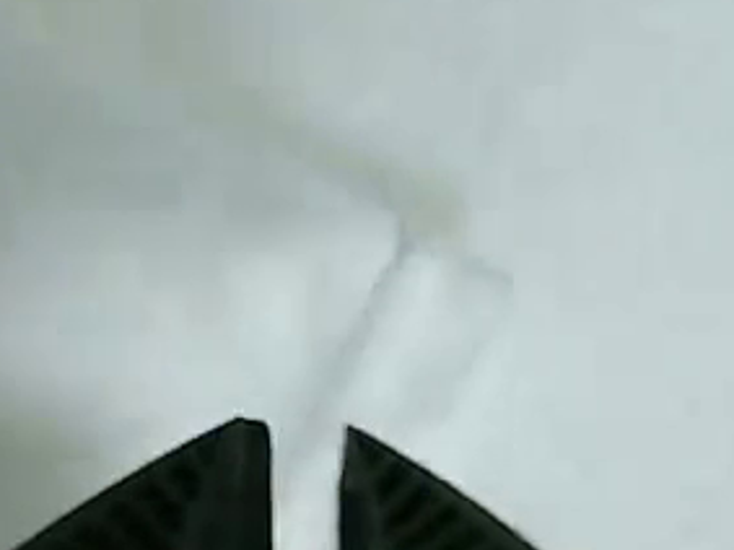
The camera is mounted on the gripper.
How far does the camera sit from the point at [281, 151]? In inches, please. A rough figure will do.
7

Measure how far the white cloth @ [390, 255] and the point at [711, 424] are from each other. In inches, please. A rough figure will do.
2

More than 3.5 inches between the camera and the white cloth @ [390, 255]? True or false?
True

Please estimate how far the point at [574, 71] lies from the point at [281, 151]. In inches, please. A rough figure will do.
2

